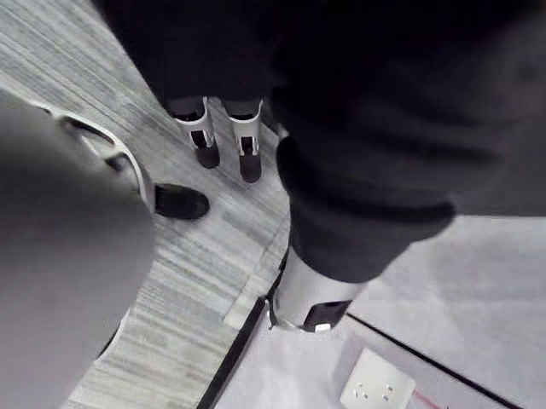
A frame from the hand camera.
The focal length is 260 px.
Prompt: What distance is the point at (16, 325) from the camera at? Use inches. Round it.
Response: About 3 inches from the camera.

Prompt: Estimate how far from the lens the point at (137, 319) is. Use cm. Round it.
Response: 56 centimeters.

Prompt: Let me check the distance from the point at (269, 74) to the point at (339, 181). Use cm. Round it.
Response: Best guess: 5 centimeters.

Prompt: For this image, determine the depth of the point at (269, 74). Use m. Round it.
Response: It's roughly 0.09 meters from the lens.

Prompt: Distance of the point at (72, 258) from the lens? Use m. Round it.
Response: The camera is 0.11 meters from the point at (72, 258).

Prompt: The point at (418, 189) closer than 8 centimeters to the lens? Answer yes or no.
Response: yes

